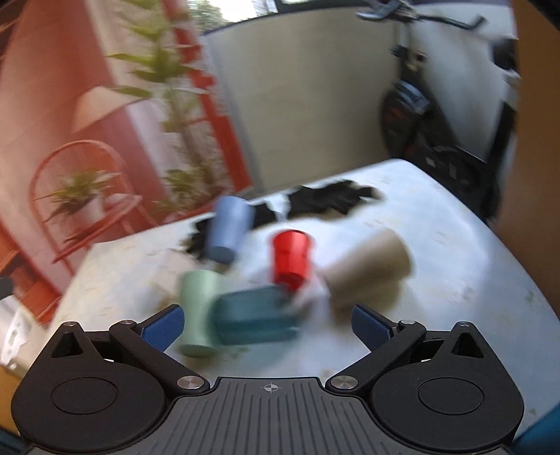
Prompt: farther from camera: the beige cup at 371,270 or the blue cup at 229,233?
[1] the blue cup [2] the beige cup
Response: [1]

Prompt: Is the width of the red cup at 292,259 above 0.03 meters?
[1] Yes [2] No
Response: [1]

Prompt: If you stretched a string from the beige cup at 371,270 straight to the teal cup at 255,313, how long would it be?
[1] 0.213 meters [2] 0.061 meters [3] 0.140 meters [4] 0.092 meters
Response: [3]

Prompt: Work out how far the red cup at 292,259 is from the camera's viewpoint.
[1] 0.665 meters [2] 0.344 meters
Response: [2]

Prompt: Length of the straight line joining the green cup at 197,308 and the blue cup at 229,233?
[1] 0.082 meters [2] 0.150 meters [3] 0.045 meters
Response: [2]

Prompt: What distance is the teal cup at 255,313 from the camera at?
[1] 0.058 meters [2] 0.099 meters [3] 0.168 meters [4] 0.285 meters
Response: [4]

